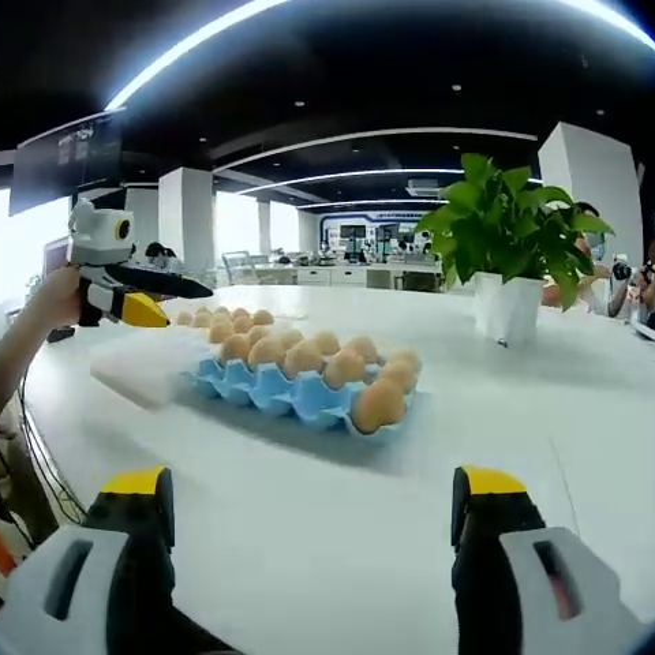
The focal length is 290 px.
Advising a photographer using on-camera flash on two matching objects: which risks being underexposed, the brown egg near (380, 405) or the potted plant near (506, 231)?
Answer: The potted plant
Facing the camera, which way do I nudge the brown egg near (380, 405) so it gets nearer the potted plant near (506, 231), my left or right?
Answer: Left
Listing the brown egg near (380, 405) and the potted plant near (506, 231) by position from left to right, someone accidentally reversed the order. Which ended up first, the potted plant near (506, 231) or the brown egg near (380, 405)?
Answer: The potted plant
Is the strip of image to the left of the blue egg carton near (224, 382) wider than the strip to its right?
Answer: No
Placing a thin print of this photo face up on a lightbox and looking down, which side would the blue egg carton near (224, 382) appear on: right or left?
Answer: Left
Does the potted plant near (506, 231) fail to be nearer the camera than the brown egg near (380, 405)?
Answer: Yes
